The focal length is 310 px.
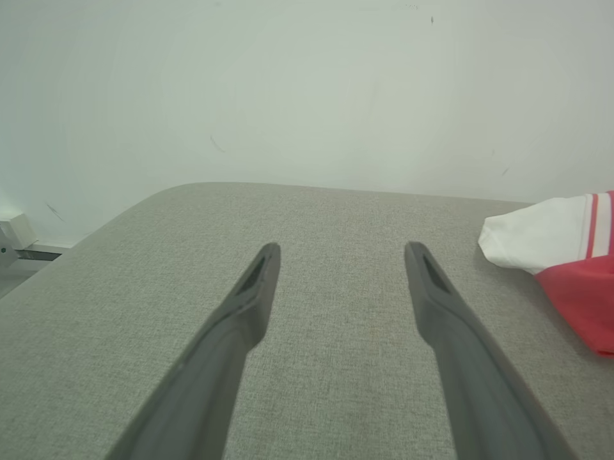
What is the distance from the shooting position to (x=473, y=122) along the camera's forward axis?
0.55 metres

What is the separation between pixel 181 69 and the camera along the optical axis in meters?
0.61

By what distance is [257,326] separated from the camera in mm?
85

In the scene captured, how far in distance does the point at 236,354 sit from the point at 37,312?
11.67 inches

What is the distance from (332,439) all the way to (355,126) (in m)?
0.53

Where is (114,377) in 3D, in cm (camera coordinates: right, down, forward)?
(-13.0, 10.0, 21.4)

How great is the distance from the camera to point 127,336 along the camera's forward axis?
242mm

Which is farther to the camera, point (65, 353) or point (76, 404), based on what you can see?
point (65, 353)

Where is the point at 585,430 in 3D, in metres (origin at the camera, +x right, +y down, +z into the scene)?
(0.169, 0.122, 0.159)

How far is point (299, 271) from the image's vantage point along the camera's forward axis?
0.29 metres

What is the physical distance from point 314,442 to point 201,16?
2.172ft

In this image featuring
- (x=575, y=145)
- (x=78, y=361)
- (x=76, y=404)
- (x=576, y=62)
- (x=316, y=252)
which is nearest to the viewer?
(x=76, y=404)

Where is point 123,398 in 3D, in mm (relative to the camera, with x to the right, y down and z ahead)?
(-117, 108, 201)

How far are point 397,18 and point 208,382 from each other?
0.61 meters

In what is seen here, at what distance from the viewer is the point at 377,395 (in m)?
0.19

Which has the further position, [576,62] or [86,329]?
[576,62]

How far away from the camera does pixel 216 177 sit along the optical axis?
0.69m

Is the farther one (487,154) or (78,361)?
(487,154)

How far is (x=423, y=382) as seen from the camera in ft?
0.63

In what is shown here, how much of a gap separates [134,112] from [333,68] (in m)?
0.41

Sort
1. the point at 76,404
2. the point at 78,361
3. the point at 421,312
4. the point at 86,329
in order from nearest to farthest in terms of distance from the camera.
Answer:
the point at 421,312 < the point at 76,404 < the point at 78,361 < the point at 86,329

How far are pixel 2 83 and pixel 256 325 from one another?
0.94m

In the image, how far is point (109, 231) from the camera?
0.39m
